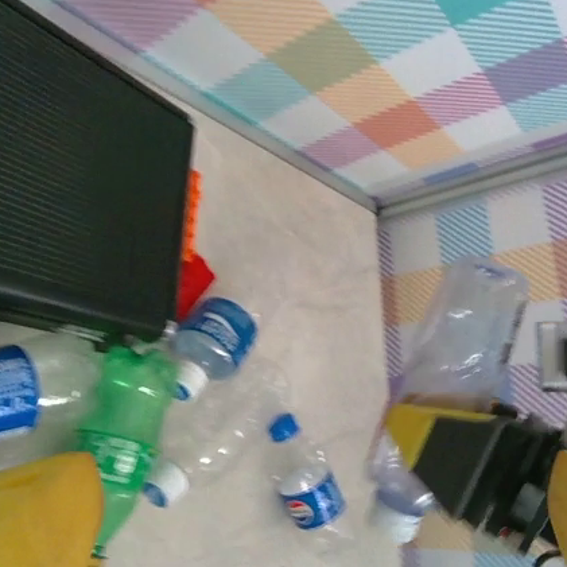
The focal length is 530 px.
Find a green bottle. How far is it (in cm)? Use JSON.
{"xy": [119, 432], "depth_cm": 36.1}
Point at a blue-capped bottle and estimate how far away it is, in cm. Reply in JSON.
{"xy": [307, 488], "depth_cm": 53.1}
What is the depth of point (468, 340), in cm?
30.9
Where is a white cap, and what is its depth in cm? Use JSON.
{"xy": [167, 484], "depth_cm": 40.0}
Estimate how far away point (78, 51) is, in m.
0.381
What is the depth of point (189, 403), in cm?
45.9
